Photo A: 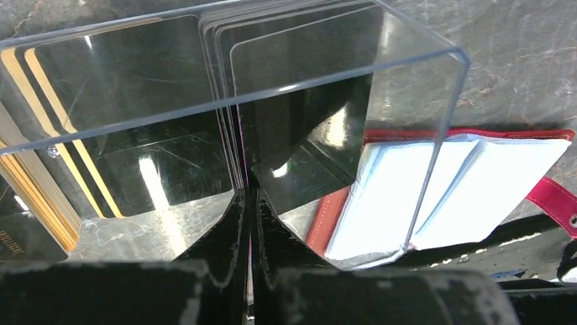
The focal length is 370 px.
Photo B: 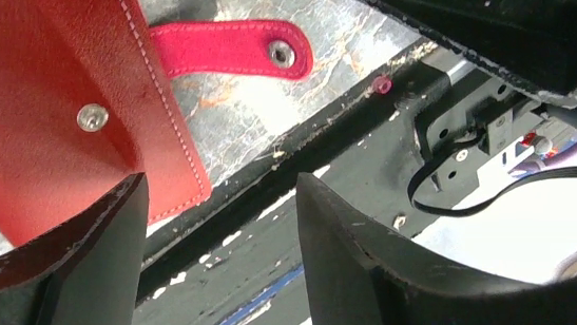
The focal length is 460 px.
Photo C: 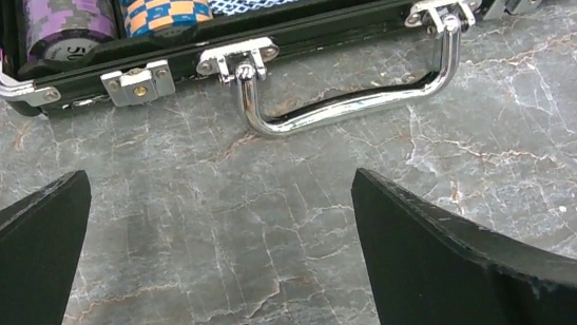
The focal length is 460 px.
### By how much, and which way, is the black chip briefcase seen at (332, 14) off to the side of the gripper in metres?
right by 0.047 metres

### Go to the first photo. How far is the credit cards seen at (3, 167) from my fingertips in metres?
0.102 metres

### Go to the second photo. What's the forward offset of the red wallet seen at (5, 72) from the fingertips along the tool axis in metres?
0.011 metres

